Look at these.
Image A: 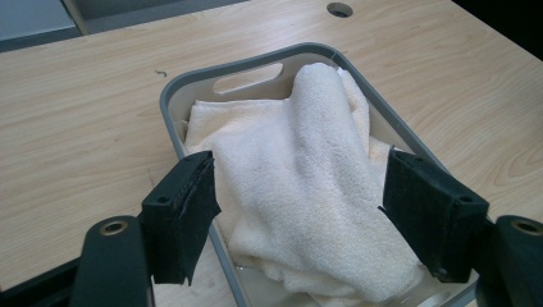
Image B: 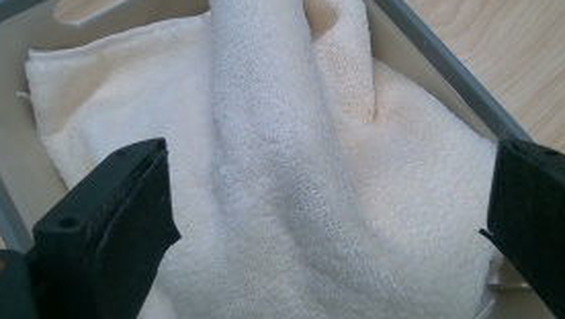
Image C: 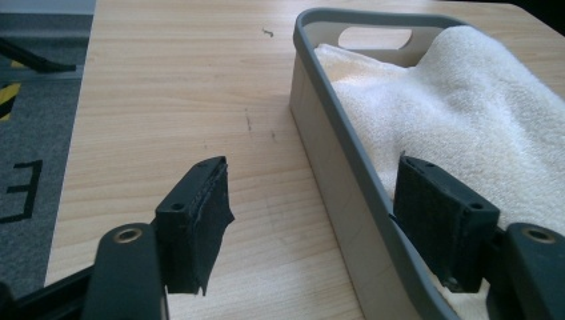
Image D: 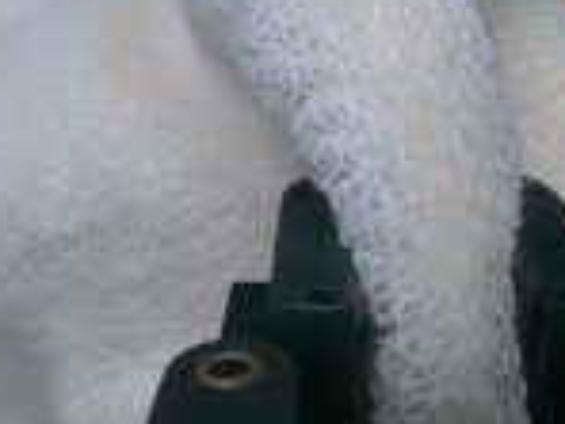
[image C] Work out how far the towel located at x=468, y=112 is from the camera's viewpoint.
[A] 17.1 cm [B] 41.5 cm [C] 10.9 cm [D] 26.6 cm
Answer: A
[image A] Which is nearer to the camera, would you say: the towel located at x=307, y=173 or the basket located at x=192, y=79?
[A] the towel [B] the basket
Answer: A
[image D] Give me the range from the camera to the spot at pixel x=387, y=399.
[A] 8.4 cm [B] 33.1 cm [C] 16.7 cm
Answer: A
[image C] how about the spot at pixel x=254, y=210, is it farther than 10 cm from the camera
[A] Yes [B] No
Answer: A
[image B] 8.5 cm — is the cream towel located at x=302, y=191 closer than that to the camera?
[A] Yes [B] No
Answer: B
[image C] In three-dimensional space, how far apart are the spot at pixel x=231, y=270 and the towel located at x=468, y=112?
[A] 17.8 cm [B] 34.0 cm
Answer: A
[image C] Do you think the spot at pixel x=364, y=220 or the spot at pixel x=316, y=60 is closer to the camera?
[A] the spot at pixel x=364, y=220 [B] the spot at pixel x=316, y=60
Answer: A
